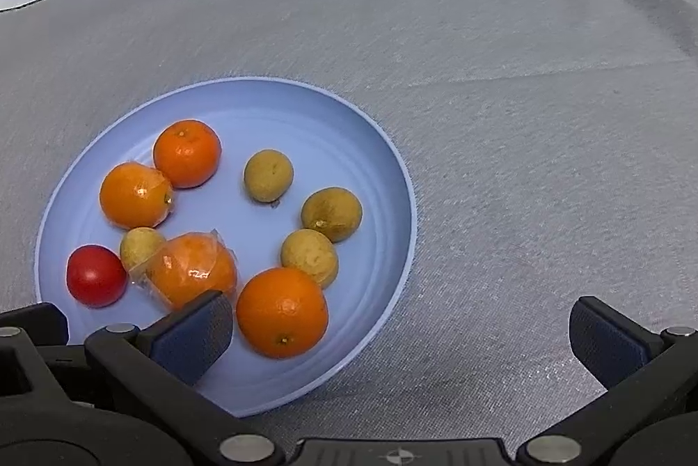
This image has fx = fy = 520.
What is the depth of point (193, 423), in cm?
6.0
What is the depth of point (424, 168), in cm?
29.1
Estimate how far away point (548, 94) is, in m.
0.33
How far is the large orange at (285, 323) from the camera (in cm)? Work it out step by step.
Actual size: about 3.8 cm
Edges: (265, 270), (298, 354)
Size in the image = sqrt((298 - 265)^2 + (354 - 270)^2) = 90 px
Depth = focal length * actual size / size in the image = 520 * 3.8 / 90 = 22.0 cm
